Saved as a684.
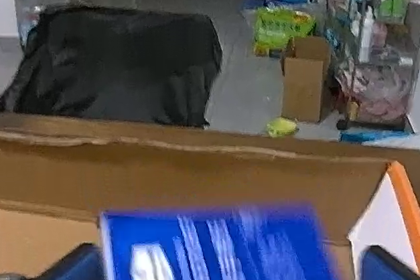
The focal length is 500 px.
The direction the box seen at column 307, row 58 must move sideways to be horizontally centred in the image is left.
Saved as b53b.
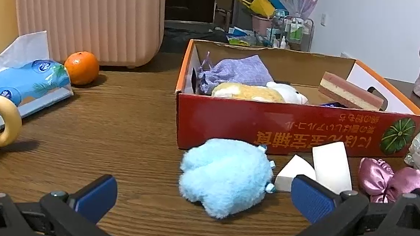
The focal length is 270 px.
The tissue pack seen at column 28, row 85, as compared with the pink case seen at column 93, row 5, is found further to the left in the image.
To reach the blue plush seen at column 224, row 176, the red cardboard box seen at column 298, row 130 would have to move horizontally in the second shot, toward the left.
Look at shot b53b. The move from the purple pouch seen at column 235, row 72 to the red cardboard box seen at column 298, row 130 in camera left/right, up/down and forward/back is 6cm right, 8cm down and 14cm back.
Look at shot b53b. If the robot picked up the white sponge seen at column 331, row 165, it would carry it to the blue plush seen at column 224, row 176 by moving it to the left in the frame.
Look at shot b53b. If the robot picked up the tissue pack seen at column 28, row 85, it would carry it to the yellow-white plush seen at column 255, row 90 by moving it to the right in the frame.
